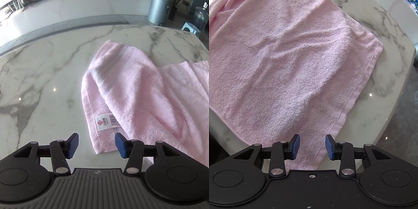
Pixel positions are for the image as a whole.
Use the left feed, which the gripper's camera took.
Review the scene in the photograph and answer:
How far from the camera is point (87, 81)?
258mm

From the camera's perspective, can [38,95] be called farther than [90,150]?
Yes

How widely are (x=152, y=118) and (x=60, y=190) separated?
8.23 inches

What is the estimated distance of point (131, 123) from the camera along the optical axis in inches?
7.94

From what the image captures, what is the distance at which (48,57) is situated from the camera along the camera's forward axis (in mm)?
290

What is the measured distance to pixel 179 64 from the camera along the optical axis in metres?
0.299

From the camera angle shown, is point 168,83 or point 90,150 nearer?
point 90,150

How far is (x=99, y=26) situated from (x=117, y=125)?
33.7 centimetres

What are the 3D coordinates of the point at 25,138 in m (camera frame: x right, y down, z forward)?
(-0.165, 0.070, 0.205)

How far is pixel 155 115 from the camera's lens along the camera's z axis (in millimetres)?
221

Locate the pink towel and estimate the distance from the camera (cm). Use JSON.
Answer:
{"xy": [151, 99], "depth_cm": 23.1}

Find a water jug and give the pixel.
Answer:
(201, 16)

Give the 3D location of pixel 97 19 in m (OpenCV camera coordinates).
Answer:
(-0.061, -0.875, 1.015)

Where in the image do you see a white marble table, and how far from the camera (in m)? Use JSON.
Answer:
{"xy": [38, 77], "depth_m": 0.263}

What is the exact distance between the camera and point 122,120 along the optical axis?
21.0cm

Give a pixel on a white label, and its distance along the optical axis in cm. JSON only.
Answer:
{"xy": [105, 121], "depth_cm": 22.7}

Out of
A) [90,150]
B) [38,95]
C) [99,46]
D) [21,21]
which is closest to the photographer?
[90,150]

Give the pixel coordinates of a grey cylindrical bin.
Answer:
(161, 11)

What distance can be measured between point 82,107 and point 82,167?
0.378 feet

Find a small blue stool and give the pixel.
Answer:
[190,29]

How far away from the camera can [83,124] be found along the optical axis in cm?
22.3

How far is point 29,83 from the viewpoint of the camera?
256 mm

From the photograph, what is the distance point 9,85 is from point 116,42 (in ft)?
1.087
